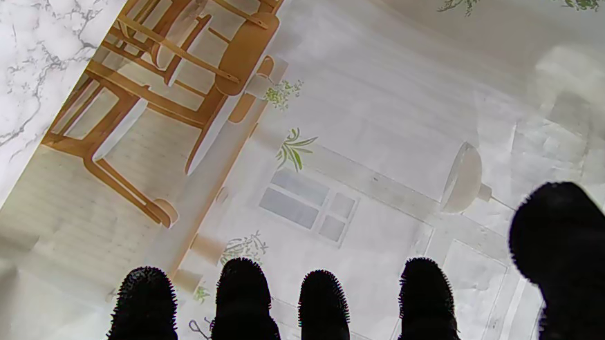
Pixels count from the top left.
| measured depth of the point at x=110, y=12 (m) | 0.415 |
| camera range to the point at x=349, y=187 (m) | 0.656 |
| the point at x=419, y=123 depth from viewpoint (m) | 0.705 |
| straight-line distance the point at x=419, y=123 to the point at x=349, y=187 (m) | 0.190 |
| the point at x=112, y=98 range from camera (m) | 0.627 |
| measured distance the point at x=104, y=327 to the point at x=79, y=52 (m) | 0.363 |
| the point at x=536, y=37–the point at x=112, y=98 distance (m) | 0.850 |
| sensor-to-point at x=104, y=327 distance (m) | 0.536 |
